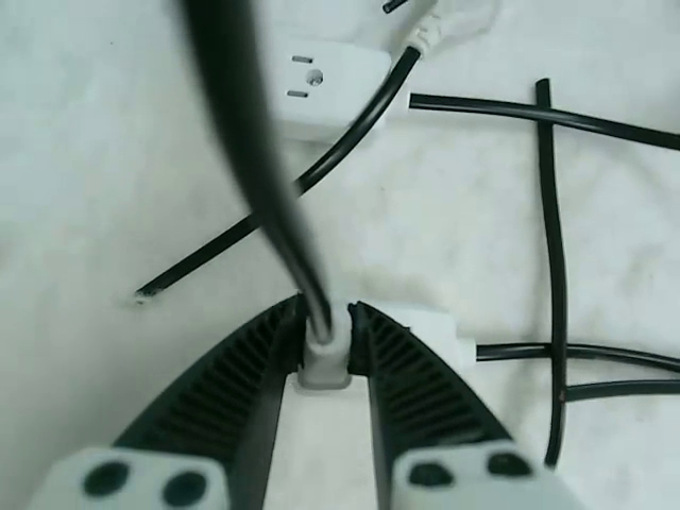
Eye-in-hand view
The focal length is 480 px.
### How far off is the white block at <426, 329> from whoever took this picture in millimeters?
146 mm

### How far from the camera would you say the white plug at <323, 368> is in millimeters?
128 mm

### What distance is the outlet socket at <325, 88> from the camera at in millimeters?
156 mm

